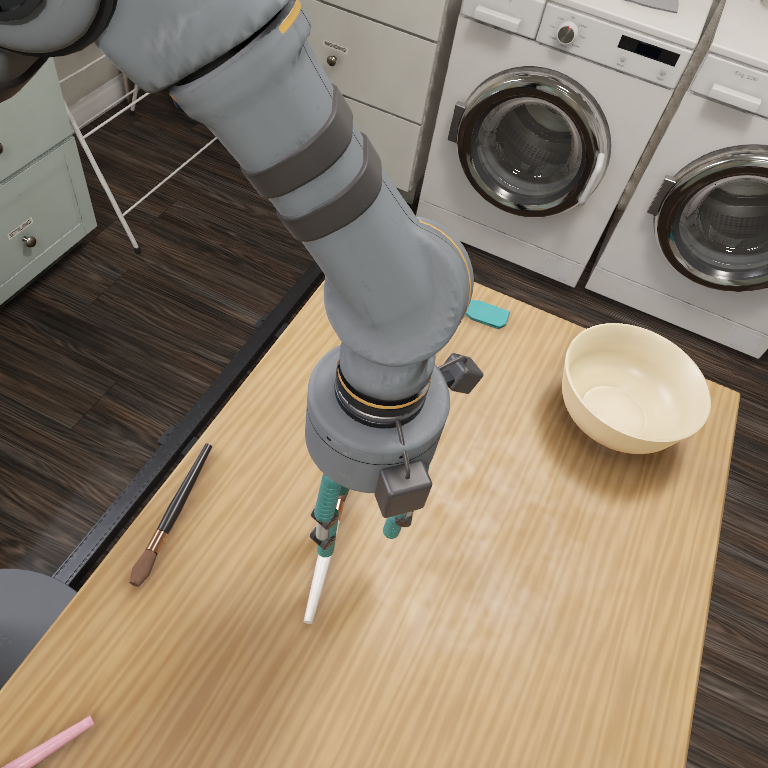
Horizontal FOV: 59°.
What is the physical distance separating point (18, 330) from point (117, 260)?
370 mm

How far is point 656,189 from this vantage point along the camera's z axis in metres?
1.934

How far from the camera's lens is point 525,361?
863 millimetres

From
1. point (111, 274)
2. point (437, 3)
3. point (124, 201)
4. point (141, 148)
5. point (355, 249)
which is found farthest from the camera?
point (141, 148)

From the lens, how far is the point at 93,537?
151.3 centimetres

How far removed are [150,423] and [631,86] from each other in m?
1.532

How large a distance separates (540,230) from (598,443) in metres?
1.505

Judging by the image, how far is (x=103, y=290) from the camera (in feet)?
6.589

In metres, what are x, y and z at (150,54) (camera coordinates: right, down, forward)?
(-0.093, -0.131, 0.266)

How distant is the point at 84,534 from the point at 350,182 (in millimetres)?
1483

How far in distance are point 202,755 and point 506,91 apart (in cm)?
177.7

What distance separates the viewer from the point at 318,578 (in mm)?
641

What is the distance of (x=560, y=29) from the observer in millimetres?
1704

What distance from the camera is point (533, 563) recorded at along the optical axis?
2.279 feet

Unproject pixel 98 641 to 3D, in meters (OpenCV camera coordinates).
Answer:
(-0.252, 0.227, 0.594)

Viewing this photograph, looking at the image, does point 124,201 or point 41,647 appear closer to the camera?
point 41,647

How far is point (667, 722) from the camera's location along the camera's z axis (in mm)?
617

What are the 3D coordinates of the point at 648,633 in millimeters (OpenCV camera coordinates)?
(262, 247, 666)

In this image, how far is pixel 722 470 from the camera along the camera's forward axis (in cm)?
80.0

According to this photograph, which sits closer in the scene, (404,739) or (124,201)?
(404,739)

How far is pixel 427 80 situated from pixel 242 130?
6.265ft

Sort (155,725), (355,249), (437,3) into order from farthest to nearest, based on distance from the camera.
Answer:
(437,3) → (155,725) → (355,249)

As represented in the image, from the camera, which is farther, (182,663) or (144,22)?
(182,663)
